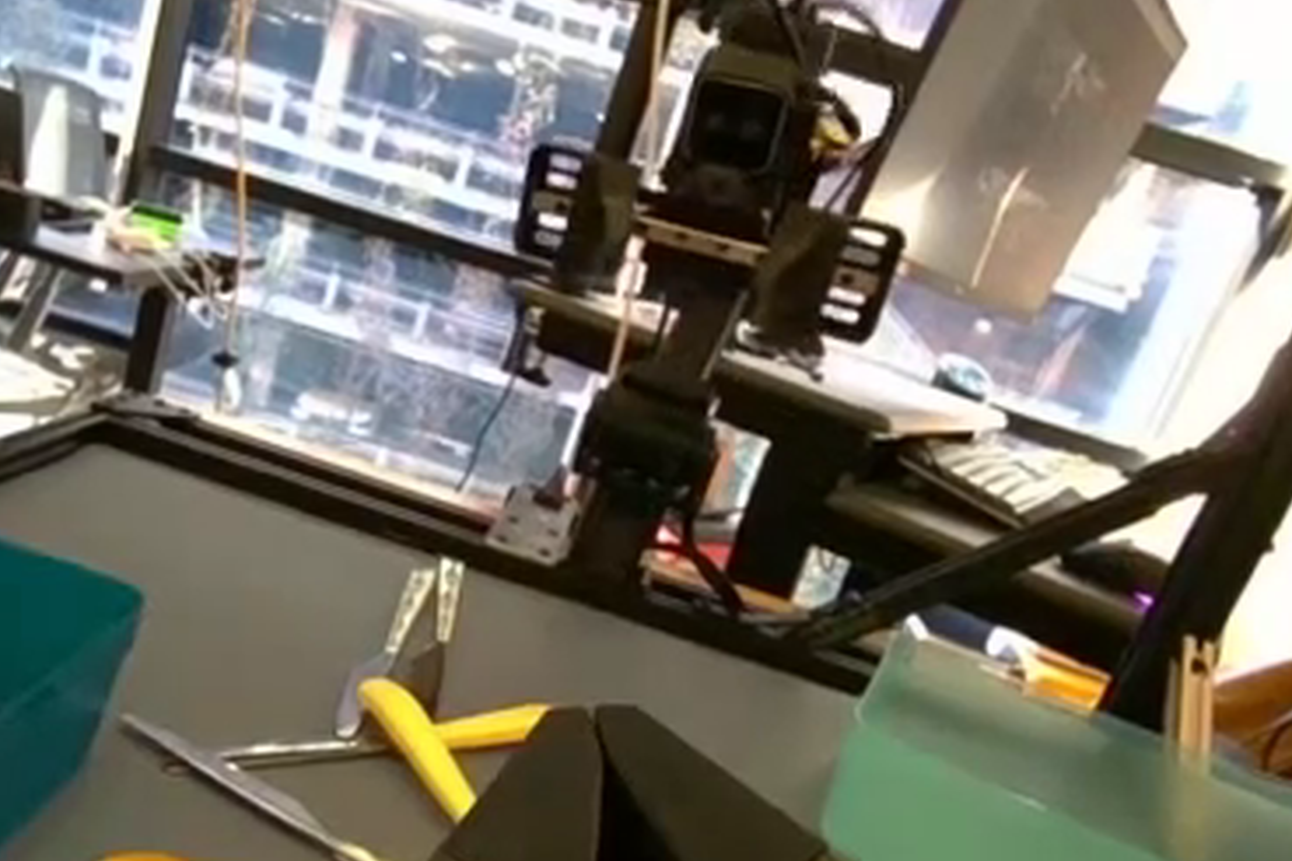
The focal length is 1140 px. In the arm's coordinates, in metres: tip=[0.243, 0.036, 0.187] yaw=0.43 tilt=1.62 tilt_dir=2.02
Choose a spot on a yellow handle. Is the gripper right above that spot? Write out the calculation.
Yellow handle: at (393, 712)
Going straight down, the gripper lands: below the image
Offset right in the image ≈ 0.002 m
Offset up in the image ≈ 0.384 m
Image right, in the arm's axes = (cos(yaw), sin(yaw)) = (cos(0.43), sin(0.43)) = (0.909, 0.417)
Image up, in the arm's axes = (-sin(yaw), cos(yaw)) = (-0.417, 0.909)
Move = offset right × image right + offset up × image up = 0.002 × (0.909, 0.417) + 0.384 × (-0.417, 0.909) = (-0.158, 0.350) m
Target = tip + move = (0.243, 0.036) + (-0.158, 0.350) = (0.085, 0.386) m
Length of the move = √((-0.158)² + 0.350²) = 0.384 m
Lined up (within 0.02 m)? 0.384 ≥ 0.02, so no
